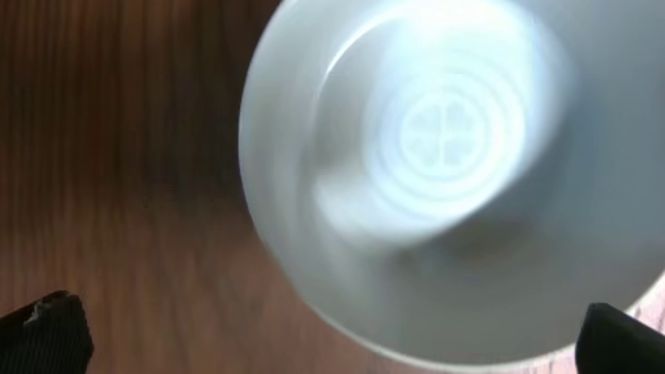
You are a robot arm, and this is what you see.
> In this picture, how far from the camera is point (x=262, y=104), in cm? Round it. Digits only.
13
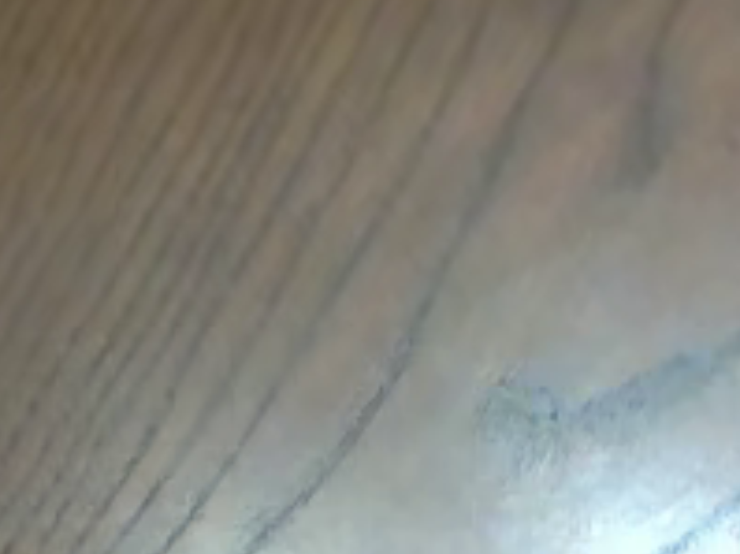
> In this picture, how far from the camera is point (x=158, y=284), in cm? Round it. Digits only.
22
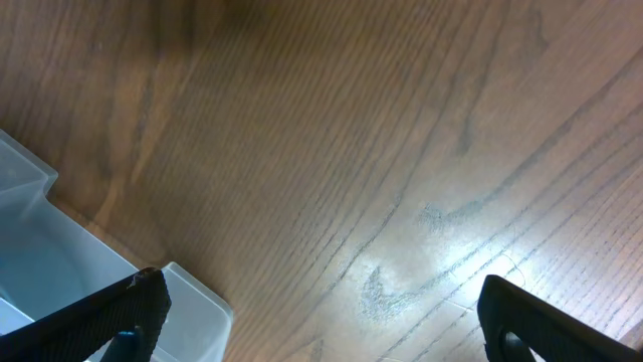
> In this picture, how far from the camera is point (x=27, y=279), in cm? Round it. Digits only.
23
